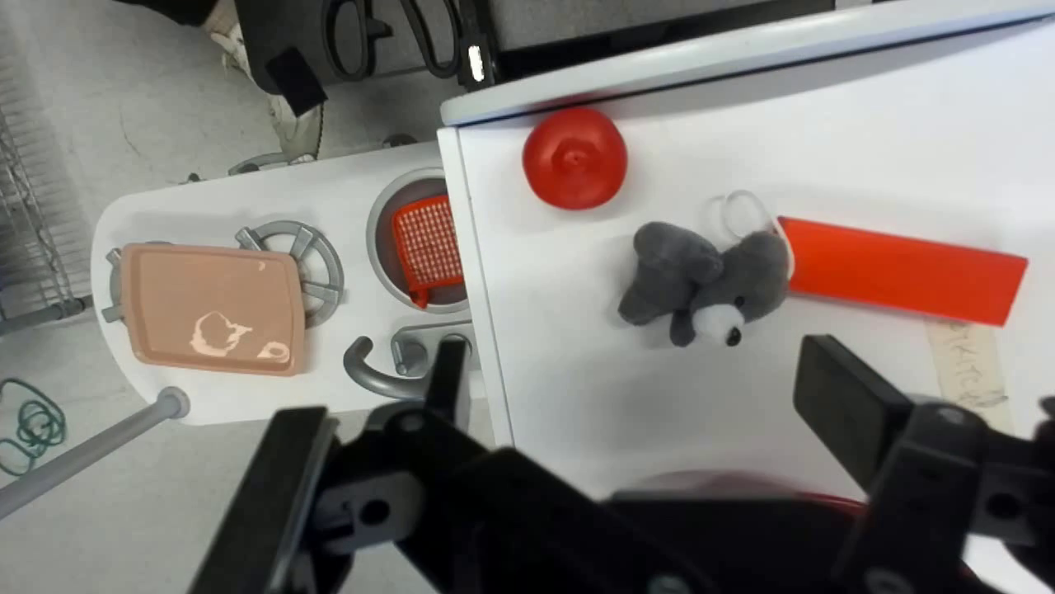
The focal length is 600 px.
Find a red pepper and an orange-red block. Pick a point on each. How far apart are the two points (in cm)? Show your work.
Red pepper: at (574, 158), depth ≈ 22.1 cm
Orange-red block: at (907, 268), depth ≈ 24.0 cm
Gap across the image ≈ 13.9 cm
Depth gap = 24.0 - 22.1 = 1.9 cm
Total distance = √(gap across the image² + depth gap²) = √(13.9² + 1.9²) = 14.0 cm
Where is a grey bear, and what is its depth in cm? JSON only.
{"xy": [745, 272], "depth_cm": 22.8}
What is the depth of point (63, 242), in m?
1.233
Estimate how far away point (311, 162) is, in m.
0.667
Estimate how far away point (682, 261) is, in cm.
23.5
